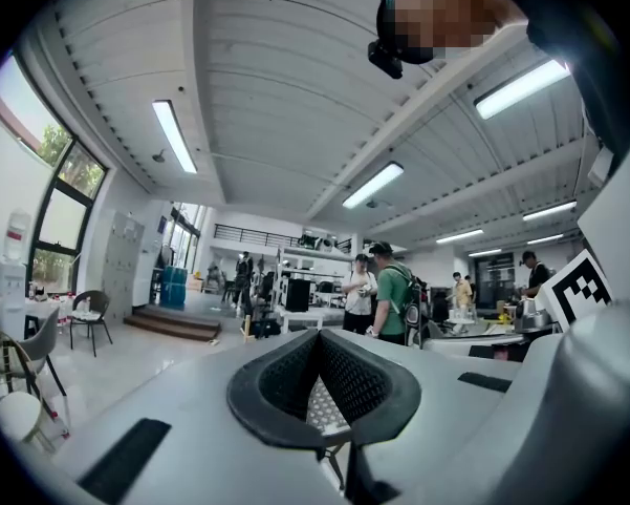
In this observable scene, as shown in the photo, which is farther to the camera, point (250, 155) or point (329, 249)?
point (329, 249)

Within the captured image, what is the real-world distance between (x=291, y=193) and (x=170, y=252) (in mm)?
3922

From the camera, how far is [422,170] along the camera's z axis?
192.6cm

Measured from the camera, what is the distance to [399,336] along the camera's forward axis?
4.009ft

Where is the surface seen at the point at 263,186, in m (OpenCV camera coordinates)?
(-0.958, -1.238, 2.754)

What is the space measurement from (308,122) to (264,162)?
96.6 cm

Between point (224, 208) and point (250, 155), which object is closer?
point (250, 155)

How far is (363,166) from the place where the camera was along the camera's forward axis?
6.050 feet

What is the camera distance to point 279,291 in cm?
276.0

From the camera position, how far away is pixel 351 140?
1.663 metres

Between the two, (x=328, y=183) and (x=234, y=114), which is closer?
(x=234, y=114)

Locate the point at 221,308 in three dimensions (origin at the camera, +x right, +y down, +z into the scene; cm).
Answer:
(-240.1, 143.6, 360.8)

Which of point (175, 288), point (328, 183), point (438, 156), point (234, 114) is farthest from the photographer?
point (175, 288)

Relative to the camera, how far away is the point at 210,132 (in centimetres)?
144.0

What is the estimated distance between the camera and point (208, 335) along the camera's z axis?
216.1cm

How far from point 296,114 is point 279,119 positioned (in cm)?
20.0

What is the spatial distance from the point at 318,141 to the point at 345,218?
235.5 cm

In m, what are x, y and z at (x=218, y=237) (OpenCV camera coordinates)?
(-3.791, -0.580, 5.648)

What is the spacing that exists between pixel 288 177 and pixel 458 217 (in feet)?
12.827

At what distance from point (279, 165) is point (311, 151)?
582 millimetres

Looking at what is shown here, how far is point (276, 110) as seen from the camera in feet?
4.325

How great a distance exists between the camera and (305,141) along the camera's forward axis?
1739mm

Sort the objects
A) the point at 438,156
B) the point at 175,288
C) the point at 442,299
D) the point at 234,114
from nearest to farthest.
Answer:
1. the point at 234,114
2. the point at 438,156
3. the point at 175,288
4. the point at 442,299
